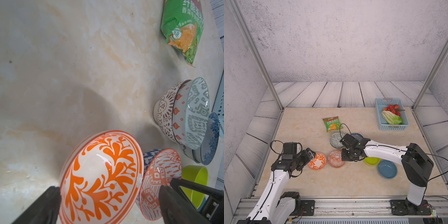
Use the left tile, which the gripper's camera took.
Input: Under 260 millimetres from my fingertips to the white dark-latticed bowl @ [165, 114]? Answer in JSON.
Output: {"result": true}
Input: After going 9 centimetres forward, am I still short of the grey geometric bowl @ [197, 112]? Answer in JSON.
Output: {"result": true}
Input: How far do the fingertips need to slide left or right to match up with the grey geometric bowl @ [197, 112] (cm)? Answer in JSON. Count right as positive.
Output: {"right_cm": 19.4}
